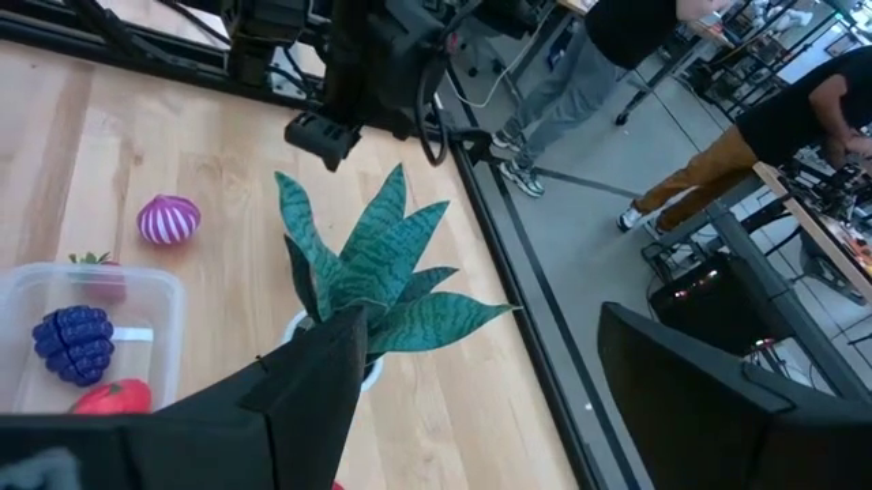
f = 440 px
Lining the jaws up with the white pot at pixel (294, 320) requires a translation of 5.9 inches left and 6.2 inches down.
On the wrist cam picture, the red fruit at pixel (123, 396) is away from where the fingers aim, vertically, by 6.5 inches down.
Ignoring sideways offset, the white pot at pixel (294, 320) is ahead of the fingertips along the gripper's pointing direction by 10.7 inches.
The remaining forward travel before the fingers are even with the red fruit at pixel (123, 396) is 6.7 inches.
The sideways correction needed to align the end effector with the red fruit at pixel (123, 396) is 9.8 inches left.
